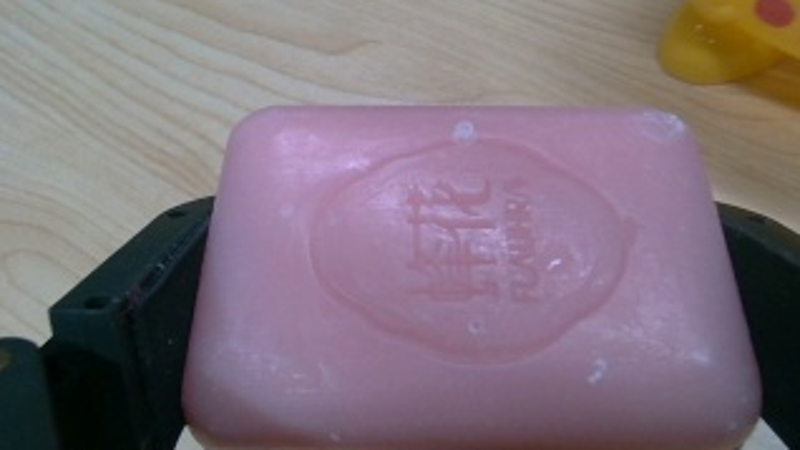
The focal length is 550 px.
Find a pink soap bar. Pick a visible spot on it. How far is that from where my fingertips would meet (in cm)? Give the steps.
Where the fingertips would meet: at (454, 237), depth ≈ 11.2 cm
Pink soap bar: at (469, 297), depth ≈ 7.0 cm
Ahead = object depth - fingertip depth = 7.0 - 11.2 = -4.2 cm
Right of the fingertips ≈ -0.2 cm
Down from the fingertips ≈ 0.5 cm
Straight-line distance = sqrt(ahead^2 + right^2 + down^2) = sqrt((-4.2)^2 + (-0.2)^2 + 0.5^2) = 4.2 cm
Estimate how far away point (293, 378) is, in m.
0.07
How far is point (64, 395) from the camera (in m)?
0.06
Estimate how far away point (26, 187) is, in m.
0.18
